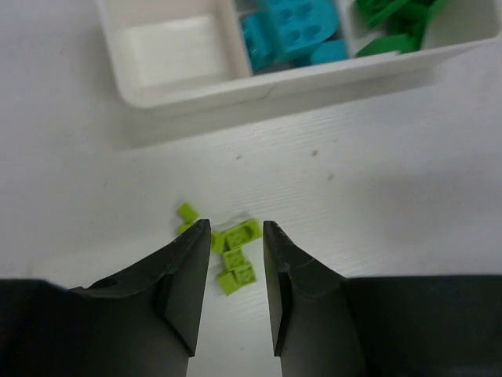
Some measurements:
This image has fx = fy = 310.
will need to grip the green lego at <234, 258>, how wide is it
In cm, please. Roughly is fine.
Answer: 2
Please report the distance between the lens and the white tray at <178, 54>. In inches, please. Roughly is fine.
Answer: 10
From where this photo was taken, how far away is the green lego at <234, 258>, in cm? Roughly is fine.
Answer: 25
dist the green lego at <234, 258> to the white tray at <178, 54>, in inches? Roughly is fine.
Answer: 7
